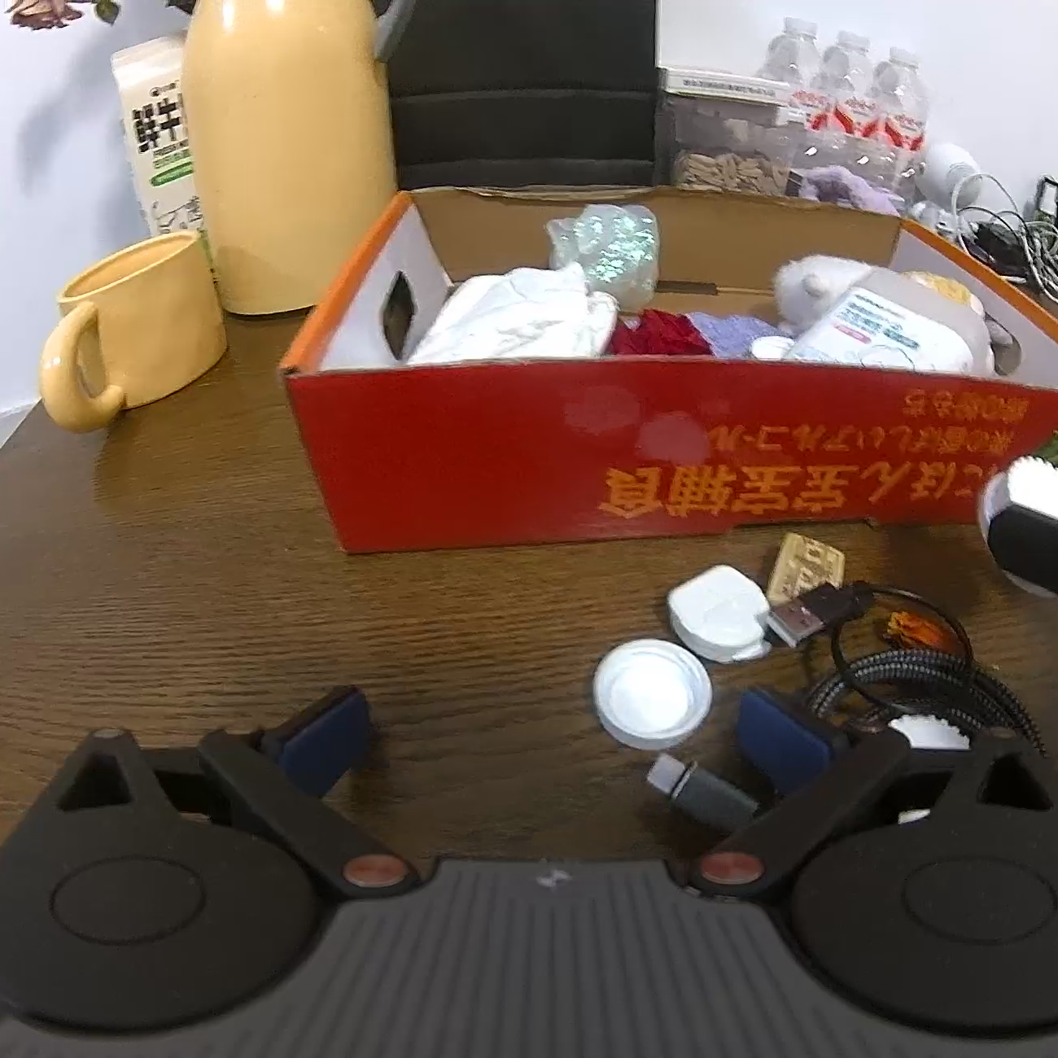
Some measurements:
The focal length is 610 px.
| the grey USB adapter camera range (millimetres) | 130 |
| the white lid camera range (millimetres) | 154 |
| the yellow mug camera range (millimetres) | 259 |
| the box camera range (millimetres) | 177 |
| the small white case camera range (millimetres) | 169 |
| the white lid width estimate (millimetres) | 32 |
